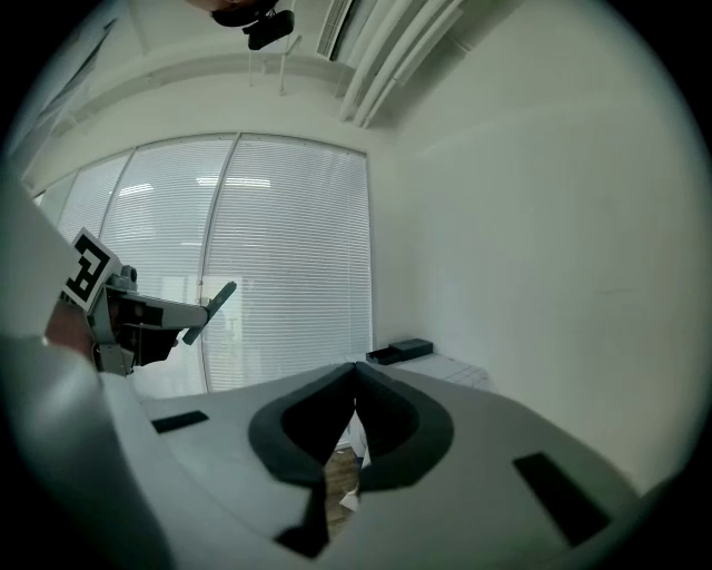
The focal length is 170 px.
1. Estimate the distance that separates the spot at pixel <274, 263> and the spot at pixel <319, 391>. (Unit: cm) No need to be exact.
Somewhere around 93 cm.
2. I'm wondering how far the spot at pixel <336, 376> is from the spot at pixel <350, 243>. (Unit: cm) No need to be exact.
102 cm
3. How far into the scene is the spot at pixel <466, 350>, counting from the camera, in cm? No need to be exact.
Its depth is about 69 cm.
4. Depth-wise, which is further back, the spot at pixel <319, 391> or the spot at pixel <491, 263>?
My answer is the spot at pixel <491, 263>.
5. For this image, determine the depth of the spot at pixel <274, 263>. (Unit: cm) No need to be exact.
Its depth is about 88 cm.
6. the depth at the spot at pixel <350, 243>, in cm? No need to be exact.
I'd estimate 105 cm.
